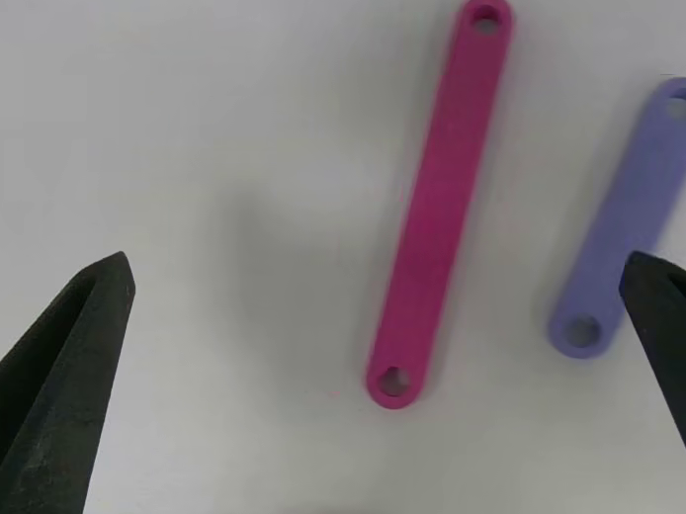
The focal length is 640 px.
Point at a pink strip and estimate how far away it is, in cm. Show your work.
Pixel: (482, 26)
Endpoints: (413, 194), (467, 208)
Span in pixels = sqrt((467 - 413)^2 + (208 - 194)^2) = 56 px
True span: about 1.7 cm
Depth = focal length * true span / span in pixels = 640 * 1.7 / 56 = 19.4 cm
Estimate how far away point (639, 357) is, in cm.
18.8
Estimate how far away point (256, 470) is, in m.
0.20
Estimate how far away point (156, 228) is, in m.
0.21
